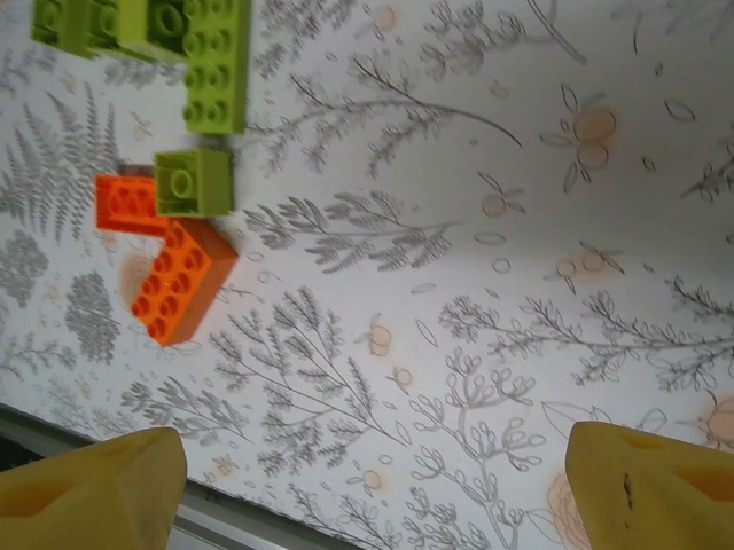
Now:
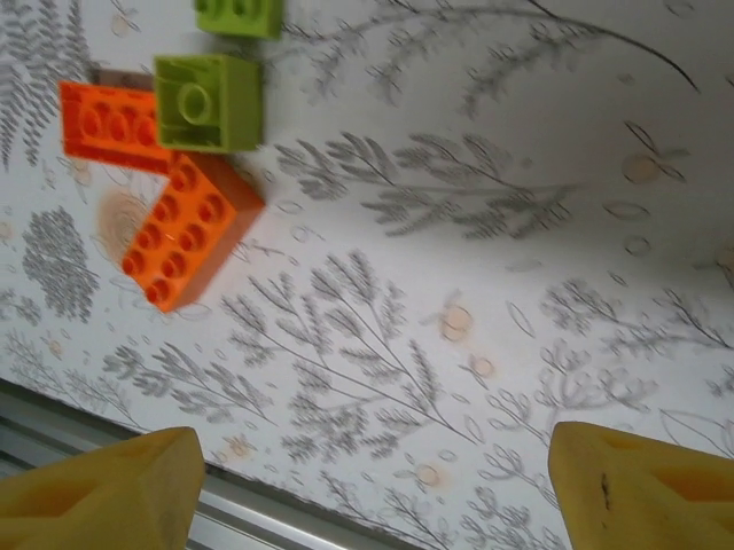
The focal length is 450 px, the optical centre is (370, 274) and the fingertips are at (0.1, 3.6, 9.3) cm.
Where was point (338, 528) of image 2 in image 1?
[305, 541]
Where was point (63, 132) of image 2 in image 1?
[96, 211]
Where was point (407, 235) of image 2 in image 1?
[338, 271]
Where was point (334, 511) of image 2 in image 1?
[301, 522]
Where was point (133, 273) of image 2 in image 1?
[139, 315]
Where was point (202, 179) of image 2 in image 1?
[187, 237]
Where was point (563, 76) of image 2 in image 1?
[432, 143]
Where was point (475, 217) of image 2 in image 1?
[384, 253]
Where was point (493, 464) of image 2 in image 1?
[422, 464]
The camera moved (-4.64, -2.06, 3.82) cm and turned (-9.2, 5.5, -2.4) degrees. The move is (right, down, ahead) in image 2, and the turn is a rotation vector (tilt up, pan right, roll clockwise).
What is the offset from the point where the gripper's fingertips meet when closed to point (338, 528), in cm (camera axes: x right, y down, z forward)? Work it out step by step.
Same point in image 1: (305, 541)
Lens distortion: small
With the camera's turn undone = (305, 541) rotated by (9.2, -5.5, 2.4) degrees = (258, 451)
Disparity in x = 258 − 338 = -80 px
Pixels from centre = 258 − 370 = -112 px
Depth = (focal length × move right − pixels from centre × move ahead) / disparity = (450 × (-4.64) − (-112) × 3.82) / (-80) = (-2088 − (-427.84)) / (-80) = -1660.16 / (-80) = 20.8 cm
Right of the camera ≈ -1.5 cm
Down from the camera ≈ 11.9 cm
From the fingertips = (right, down, depth) − fingertips = (-1.5, 11.9, 20.8) − (0.1, 3.6, 9.3) = (-1.6, 8.3, 11.5) cm
If I closed now, would that point be between the fingertips? no
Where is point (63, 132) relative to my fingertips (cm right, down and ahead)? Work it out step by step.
Same point in image 1: (96, 211)
Lens distortion: small
With the camera's turn undone = (96, 211) rotated by (9.2, -5.5, 2.4) degrees = (25, 114)
Disparity in x = 25 − 63 = -38 px
Pixels from centre = 25 − 370 = -345 px
Depth = (focal length × move right − pixels from centre × move ahead) / disparity = (450 × (-4.64) − (-345) × 3.82) / (-38) = (-2088 − (-1317.9)) / (-38) = -770.1 / (-38) = 20.3 cm
Right of the camera ≈ -14.1 cm
Down from the camera ≈ -6.5 cm
From the fingertips = (right, down, depth) − fingertips = (-14.1, -6.5, 20.3) − (0.1, 3.6, 9.3) = (-14.2, -10.1, 11.0) cm
If I closed now, would that point be between the fingertips? no
